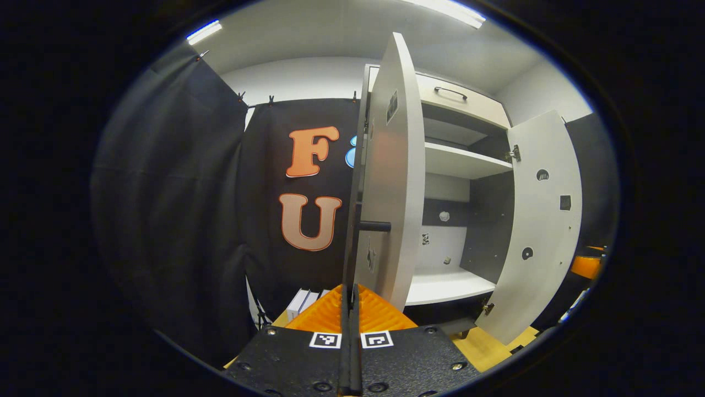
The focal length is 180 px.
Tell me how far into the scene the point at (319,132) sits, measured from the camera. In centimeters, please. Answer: The depth is 83.5 cm.
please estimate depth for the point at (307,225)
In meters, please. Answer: Close to 0.810 m.
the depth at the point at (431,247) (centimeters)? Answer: Estimated at 64.9 cm.
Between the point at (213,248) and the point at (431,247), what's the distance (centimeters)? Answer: Best guess: 98.4 cm.
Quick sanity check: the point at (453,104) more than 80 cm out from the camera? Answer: nope
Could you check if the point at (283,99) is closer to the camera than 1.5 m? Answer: yep
